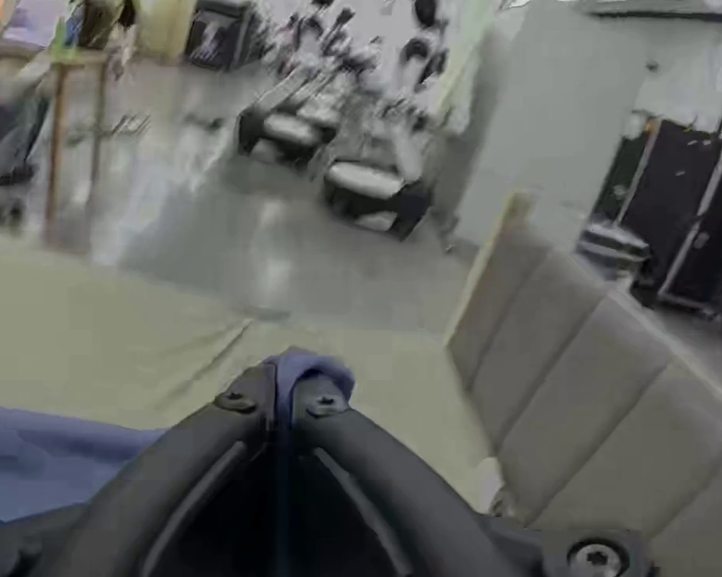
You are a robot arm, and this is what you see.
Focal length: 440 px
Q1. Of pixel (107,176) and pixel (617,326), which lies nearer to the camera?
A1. pixel (617,326)

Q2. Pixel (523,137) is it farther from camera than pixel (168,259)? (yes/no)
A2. yes

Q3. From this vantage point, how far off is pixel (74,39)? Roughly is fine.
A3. 5 feet

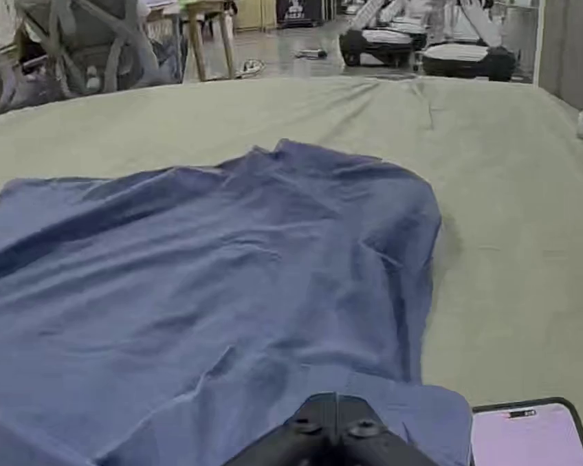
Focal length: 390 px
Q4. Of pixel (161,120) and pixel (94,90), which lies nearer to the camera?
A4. pixel (161,120)

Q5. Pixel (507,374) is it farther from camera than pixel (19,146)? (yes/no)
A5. no

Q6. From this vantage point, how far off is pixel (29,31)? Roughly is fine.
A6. 4 feet

